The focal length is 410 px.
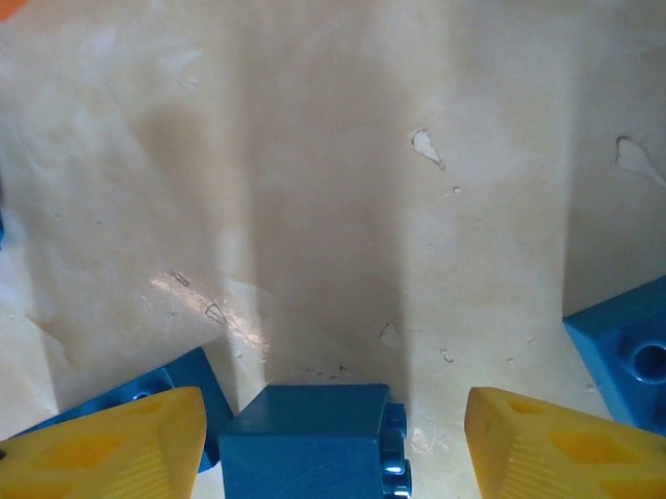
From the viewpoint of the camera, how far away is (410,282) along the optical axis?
0.381 feet

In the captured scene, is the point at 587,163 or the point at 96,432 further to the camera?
the point at 587,163

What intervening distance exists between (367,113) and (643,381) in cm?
9.2

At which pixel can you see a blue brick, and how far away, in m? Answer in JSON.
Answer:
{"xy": [312, 442], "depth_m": 0.093}

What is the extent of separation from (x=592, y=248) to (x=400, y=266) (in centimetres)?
5.0

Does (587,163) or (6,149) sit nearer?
(587,163)

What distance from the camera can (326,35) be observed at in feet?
0.383

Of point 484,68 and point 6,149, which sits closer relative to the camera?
point 484,68

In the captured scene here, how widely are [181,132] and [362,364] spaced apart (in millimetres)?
91

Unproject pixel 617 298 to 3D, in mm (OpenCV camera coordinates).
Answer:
(73, 12, 104)

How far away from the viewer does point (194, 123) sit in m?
0.127

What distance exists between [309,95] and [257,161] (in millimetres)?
25

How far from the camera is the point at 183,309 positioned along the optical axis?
5.18 inches

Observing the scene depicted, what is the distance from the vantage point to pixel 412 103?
113mm

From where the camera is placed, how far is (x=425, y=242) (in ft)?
0.376

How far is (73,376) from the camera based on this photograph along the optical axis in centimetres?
14.2

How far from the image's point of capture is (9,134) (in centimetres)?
14.1

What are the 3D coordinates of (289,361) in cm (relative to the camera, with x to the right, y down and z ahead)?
(-1.3, 3.3, 12.5)
